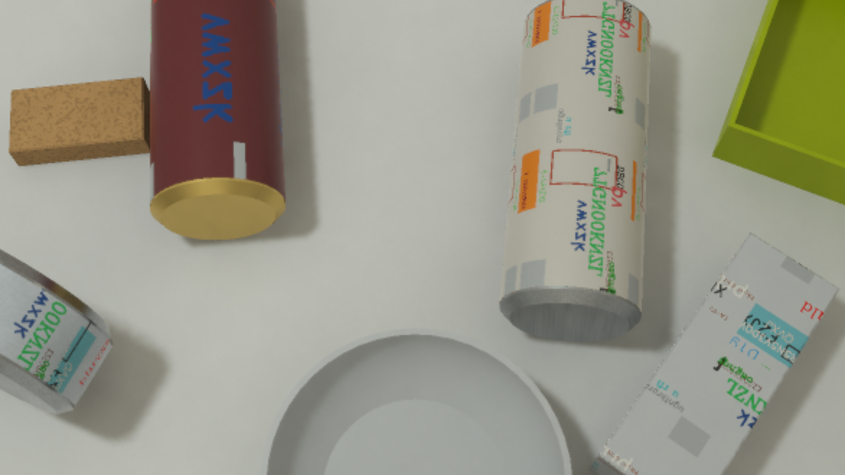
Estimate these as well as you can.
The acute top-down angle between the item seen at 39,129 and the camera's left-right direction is 7 deg.
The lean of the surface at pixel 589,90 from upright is 89 deg.
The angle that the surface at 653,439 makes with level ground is 0 deg.
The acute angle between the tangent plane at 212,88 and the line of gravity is 84 deg.
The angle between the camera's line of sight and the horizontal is 68 deg.
